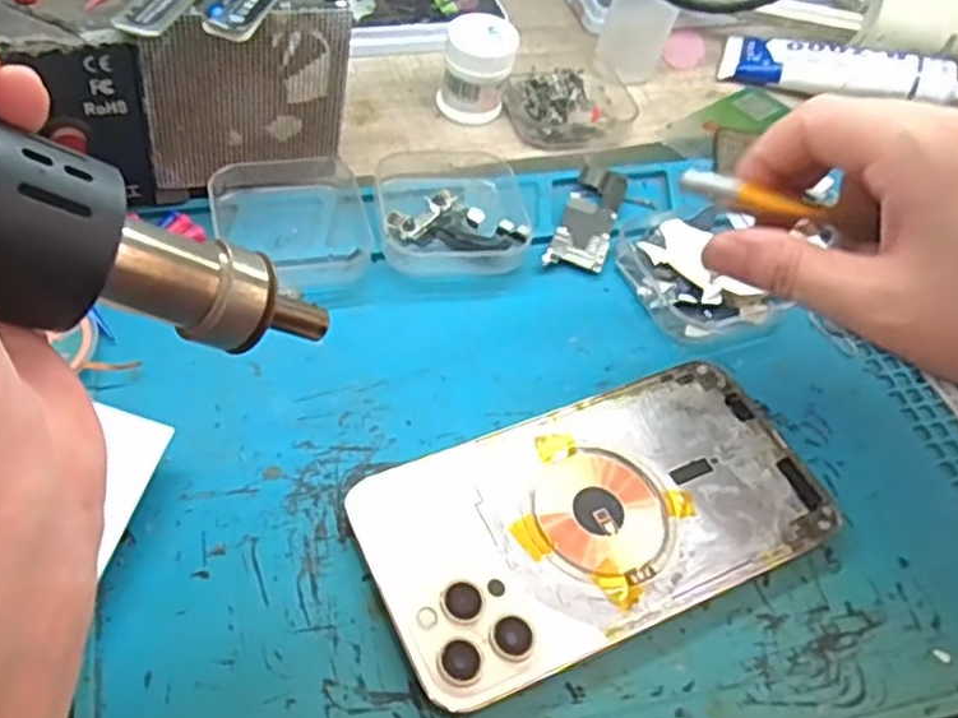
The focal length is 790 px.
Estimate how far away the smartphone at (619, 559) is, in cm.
26.6
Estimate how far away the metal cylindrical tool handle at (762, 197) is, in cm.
27.4
